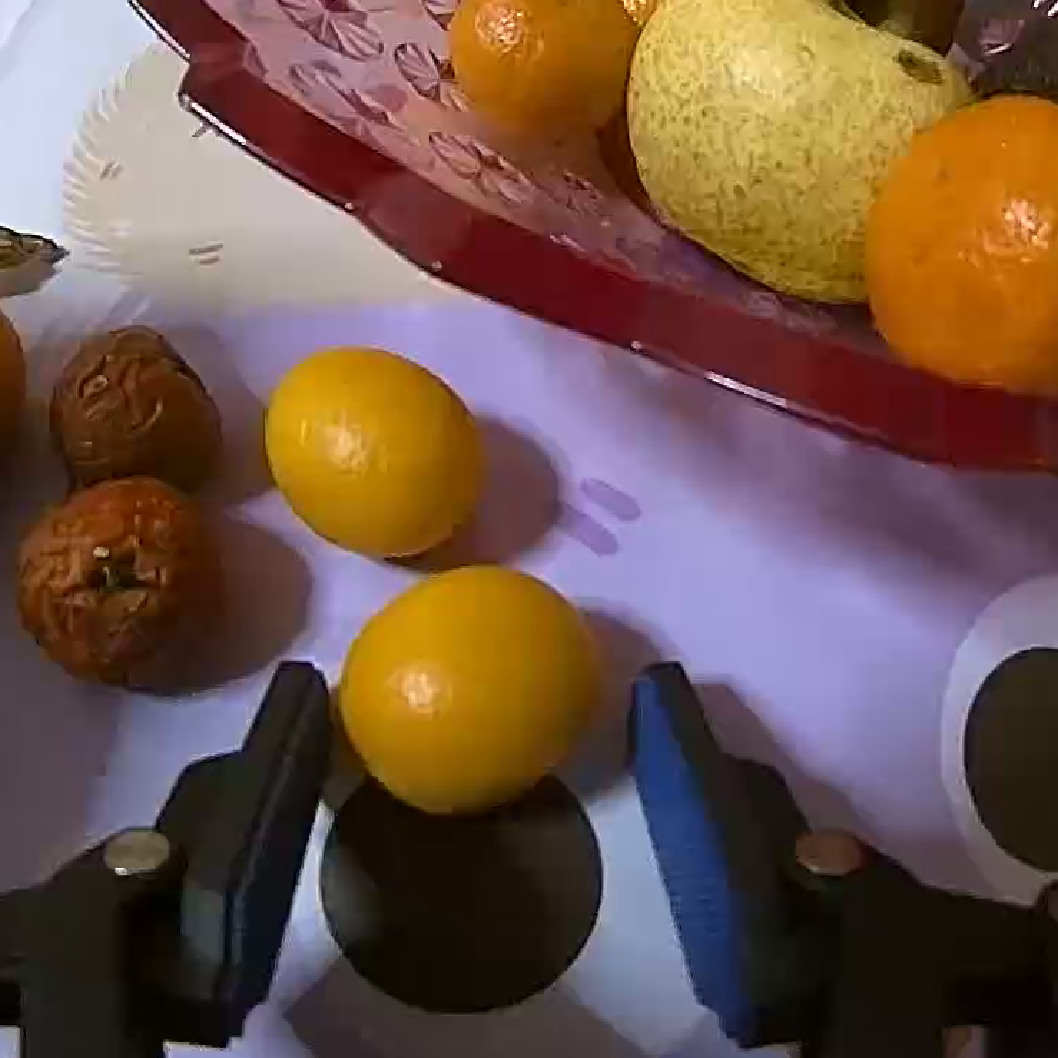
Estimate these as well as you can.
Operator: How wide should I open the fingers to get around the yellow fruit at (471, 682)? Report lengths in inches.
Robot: 1.3 inches
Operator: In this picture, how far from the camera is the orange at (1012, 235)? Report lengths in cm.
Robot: 9.3 centimeters
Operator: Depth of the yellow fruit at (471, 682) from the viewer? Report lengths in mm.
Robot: 106 millimeters
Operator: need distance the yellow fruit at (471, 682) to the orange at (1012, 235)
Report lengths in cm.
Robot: 8.9 centimeters
